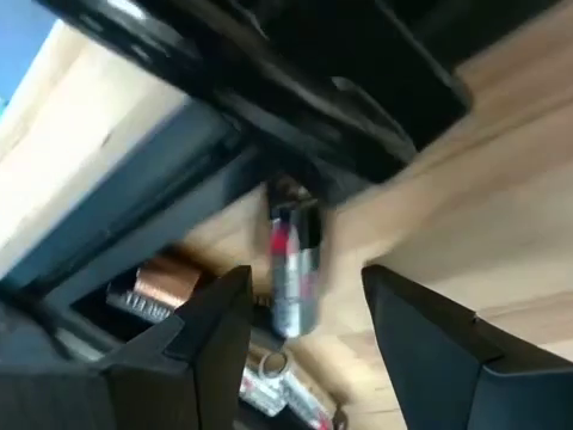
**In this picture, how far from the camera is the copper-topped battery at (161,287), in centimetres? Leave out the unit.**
10.5

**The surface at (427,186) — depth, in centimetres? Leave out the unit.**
7.5

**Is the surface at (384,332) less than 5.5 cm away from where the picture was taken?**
no

